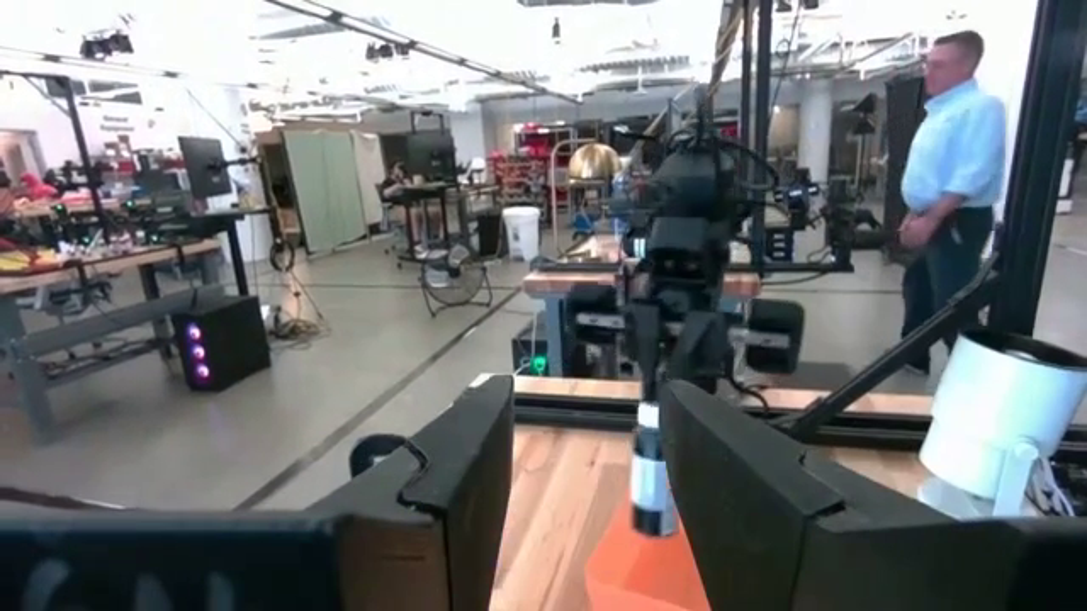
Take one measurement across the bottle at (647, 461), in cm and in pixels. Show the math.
True span ≈ 9.3 cm
Endpoints: (640, 403), (657, 537)
Apparent span = √((657 − 640)² + (537 − 403)²) = 135 px
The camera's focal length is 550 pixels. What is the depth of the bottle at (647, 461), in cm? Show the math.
Distance = focal length × true span ÷ apparent span = 550 × 9.3 ÷ 135 = 37.9 cm
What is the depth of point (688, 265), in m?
0.44
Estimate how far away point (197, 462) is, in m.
2.46
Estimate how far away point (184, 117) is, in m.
4.84
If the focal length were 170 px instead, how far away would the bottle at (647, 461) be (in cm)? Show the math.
Distance = focal length × true span ÷ apparent span = 170 × 9.3 ÷ 135 = 11.7 cm
